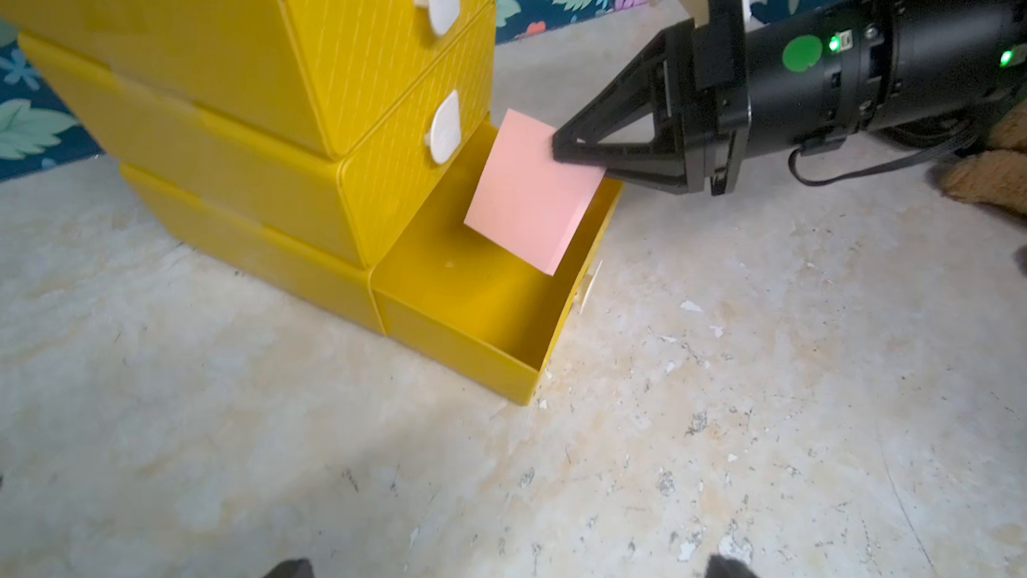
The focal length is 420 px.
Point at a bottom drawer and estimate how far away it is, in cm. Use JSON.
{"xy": [263, 252], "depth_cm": 28.5}
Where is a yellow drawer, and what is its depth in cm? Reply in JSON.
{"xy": [296, 49], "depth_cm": 15.2}
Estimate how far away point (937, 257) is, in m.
0.44
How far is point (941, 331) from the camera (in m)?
0.39
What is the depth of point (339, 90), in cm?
17.7
